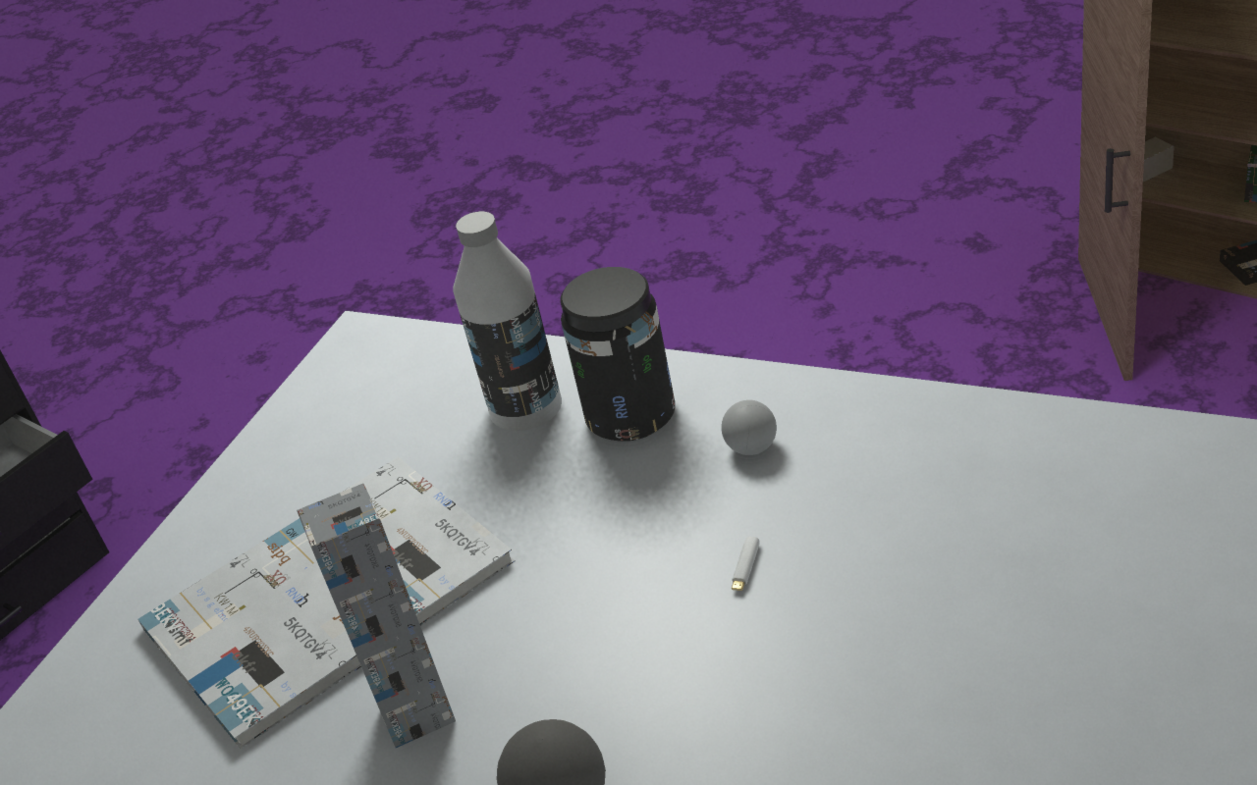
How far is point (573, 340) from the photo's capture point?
1149mm

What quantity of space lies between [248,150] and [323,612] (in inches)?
113.95

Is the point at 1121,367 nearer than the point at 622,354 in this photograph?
No

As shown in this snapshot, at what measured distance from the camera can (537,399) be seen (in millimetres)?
1224

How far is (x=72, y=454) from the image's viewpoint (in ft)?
7.829

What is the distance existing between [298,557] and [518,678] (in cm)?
22.1

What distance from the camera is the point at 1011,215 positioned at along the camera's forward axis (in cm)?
299.6

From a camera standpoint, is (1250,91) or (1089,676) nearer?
(1089,676)

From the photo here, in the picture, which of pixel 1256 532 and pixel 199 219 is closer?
pixel 1256 532

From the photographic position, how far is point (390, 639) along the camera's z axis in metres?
0.944

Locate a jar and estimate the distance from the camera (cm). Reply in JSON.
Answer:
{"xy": [617, 353], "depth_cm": 114.2}

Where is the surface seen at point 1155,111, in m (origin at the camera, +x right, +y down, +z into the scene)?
(0.919, -0.491, 2.616)

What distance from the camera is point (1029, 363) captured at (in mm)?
2633

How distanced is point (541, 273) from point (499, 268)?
1.972 m

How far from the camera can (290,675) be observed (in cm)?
104.9

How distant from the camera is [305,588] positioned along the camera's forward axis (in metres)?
1.115

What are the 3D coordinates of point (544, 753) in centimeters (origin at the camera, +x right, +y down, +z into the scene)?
(-5.0, 21.5, 89.2)

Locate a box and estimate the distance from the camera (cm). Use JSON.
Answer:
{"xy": [377, 612], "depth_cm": 92.9}

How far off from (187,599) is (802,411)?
49.6 centimetres
